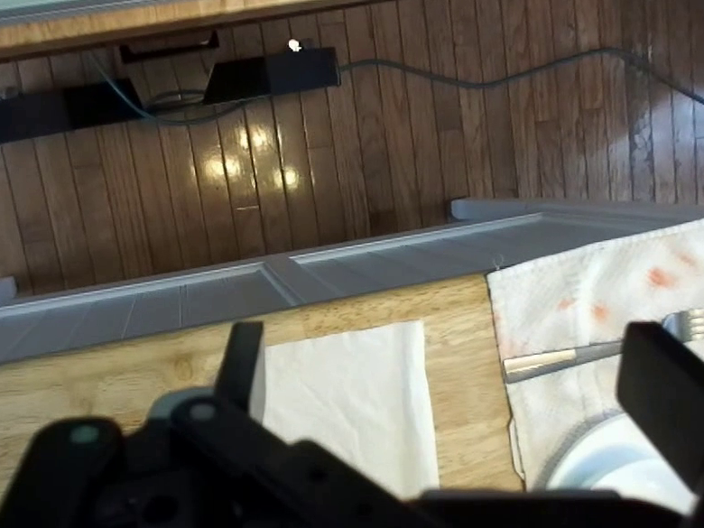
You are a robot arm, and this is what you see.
### Is the spot at column 415, row 318 less than 44 in from the camera?
A) No B) Yes
B) Yes

### What is the distance between the camera and the spot at column 495, row 353?
A) 20.2 in B) 184.2 in C) 88.2 in D) 42.2 in
A) 20.2 in

### How far off is the spot at column 322, row 259 from the spot at column 495, row 353?
A) 8.4 in B) 15.9 in
B) 15.9 in

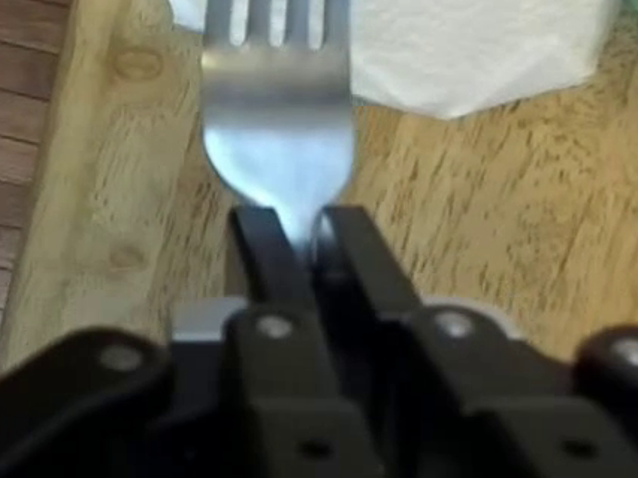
### Is the spot at column 79, row 84 less than 32 in from the camera?
A) Yes B) No
A) Yes

### What is the distance between the camera and the spot at column 32, row 436?
A) 7.6 in B) 2.2 in C) 4.1 in
C) 4.1 in

### How far off is the spot at column 251, row 238 from the spot at column 32, row 436?
A) 2.3 in B) 1.6 in
A) 2.3 in

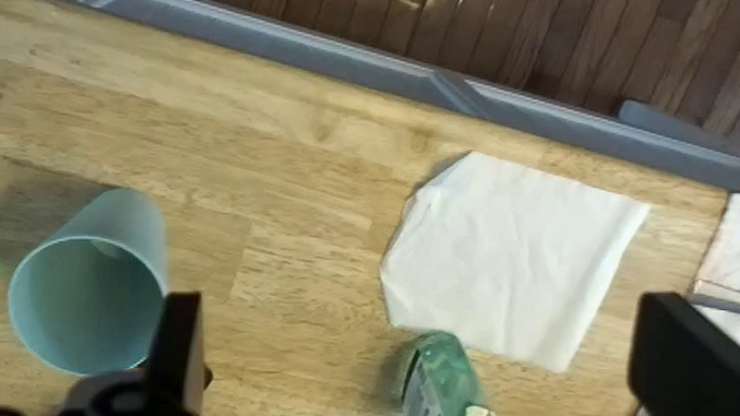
### Is the spot at column 679, row 334 less than 8 in from the camera?
A) Yes B) No
A) Yes

### What is the distance between the camera and the spot at column 597, row 379?
A) 25.8 in B) 47.4 in
A) 25.8 in

### How far off is the spot at column 57, row 72 from the spot at column 136, row 228?
A) 5.1 in B) 9.4 in
A) 5.1 in

